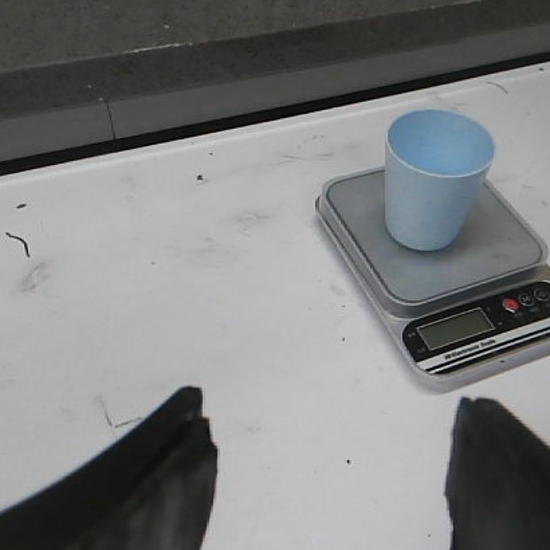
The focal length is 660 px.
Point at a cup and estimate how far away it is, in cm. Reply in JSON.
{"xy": [439, 149], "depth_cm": 48.3}
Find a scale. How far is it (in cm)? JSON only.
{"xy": [474, 309], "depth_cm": 48.1}
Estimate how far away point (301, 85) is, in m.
0.647
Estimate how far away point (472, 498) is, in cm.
10.8
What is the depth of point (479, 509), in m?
0.105
